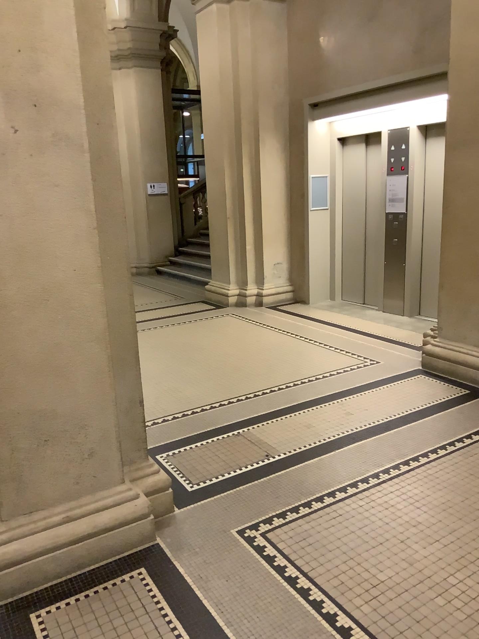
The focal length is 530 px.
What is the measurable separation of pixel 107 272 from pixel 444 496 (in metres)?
2.02

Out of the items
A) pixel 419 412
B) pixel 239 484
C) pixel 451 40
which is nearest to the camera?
pixel 239 484

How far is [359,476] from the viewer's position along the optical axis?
2959 mm

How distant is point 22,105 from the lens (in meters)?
1.97

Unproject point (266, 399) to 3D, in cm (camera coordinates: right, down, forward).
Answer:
(22, 68, 413)

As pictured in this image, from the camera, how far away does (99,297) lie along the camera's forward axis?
2.27m

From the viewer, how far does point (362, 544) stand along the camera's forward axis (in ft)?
7.86

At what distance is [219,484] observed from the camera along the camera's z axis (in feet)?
9.67

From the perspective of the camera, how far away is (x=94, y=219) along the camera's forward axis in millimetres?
2260

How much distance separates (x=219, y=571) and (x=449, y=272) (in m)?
3.12

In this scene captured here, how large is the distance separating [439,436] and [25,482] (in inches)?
95.9

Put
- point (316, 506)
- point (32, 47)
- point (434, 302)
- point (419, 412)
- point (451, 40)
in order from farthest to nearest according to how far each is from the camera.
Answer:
1. point (434, 302)
2. point (451, 40)
3. point (419, 412)
4. point (316, 506)
5. point (32, 47)

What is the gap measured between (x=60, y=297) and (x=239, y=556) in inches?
54.1

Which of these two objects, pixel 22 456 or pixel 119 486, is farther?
pixel 119 486

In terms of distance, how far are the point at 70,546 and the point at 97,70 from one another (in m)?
2.06

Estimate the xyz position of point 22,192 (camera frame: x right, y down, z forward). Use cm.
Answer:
(-82, -46, 202)

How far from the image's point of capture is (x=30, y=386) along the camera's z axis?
2172 millimetres

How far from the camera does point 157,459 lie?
3.25m

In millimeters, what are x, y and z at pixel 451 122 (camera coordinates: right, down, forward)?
(1670, -1489, 4156)

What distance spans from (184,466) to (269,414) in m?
0.90

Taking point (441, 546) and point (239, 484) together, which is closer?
point (441, 546)

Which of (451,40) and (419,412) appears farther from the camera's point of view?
(451,40)

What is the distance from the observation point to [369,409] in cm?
383
